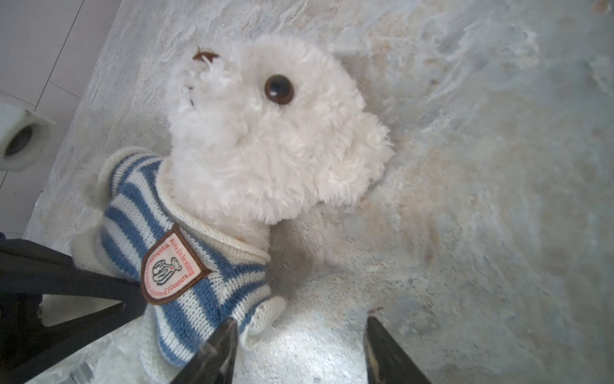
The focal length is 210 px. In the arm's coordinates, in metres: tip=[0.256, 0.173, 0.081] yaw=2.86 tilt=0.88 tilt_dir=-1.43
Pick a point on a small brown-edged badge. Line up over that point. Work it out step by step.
Small brown-edged badge: at (173, 268)
Going straight down, the gripper lands at: (336, 311)
Error right in the picture ≈ -0.069 m
Error up in the picture ≈ 0.026 m
Picture right, in the arm's axes = (cos(yaw), sin(yaw)) = (cos(2.86), sin(2.86)) = (-0.961, 0.278)
Picture up, in the arm's axes = (-sin(yaw), cos(yaw)) = (-0.278, -0.961)
Move = error right * picture right + error up * picture up = -0.069 * (-0.961, 0.278) + 0.026 * (-0.278, -0.961) = (0.059, -0.044) m
New position = tip + move = (0.256, 0.173) + (0.059, -0.044) = (0.315, 0.129) m
Distance to move = sqrt(0.059^2 + (-0.044)^2) = 0.074 m
Lined up to begin with (within 0.02 m)? 0.074 >= 0.02, so no
